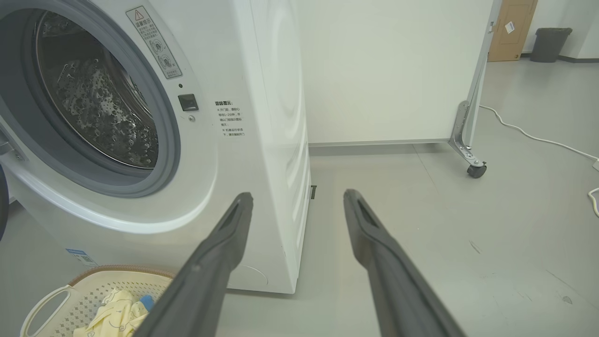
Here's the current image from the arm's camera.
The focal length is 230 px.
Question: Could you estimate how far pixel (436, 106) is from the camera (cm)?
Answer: The depth is 86.0 centimetres.

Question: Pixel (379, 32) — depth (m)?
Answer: Around 0.742 metres.

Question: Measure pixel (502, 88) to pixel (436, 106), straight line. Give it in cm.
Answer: roughly 125.2 centimetres

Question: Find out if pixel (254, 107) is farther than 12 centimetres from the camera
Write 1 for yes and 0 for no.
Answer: 1

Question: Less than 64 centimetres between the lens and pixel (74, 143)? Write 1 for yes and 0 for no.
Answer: 1

